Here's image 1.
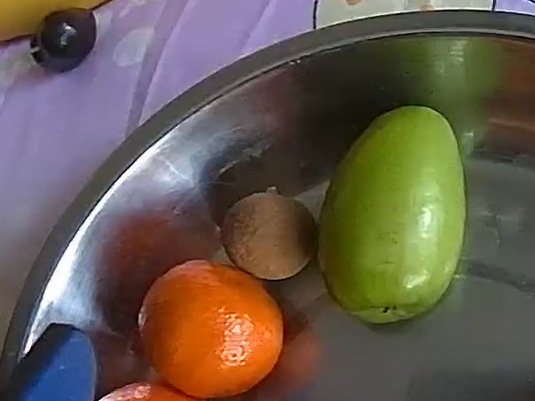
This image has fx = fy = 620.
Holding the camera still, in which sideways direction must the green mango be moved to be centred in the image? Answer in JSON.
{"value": "left"}
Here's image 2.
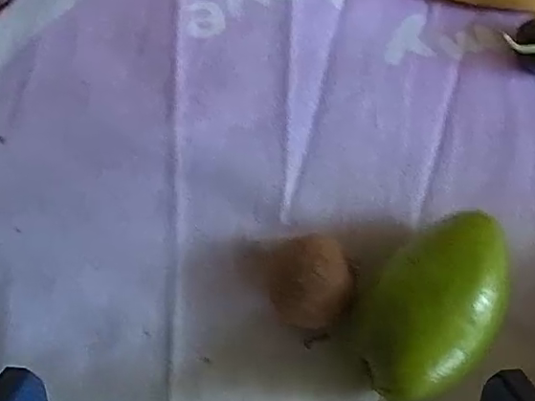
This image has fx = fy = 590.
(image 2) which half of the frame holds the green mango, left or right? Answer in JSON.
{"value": "right"}
